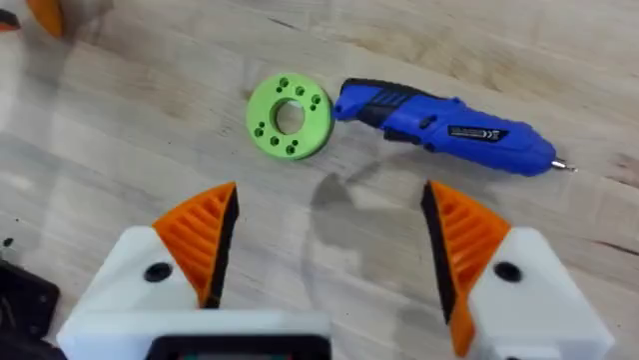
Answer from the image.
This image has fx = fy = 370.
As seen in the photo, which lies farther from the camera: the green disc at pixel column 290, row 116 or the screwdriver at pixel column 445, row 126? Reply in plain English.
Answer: The green disc is the more distant one.
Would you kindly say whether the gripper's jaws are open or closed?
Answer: The gripper's jaws are open.
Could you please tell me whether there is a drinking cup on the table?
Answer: No, there is no drinking cup in view.
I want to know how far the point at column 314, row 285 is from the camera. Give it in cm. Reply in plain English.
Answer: About 39.5 centimeters from the camera.
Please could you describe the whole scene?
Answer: A blue and black electric screwdriver lies on a pale wooden surface beside a round green part with holes in it. The gripper's orange and white fingers reach in from the bottom of the view. Parts of other orange and black objects show at the left edge.
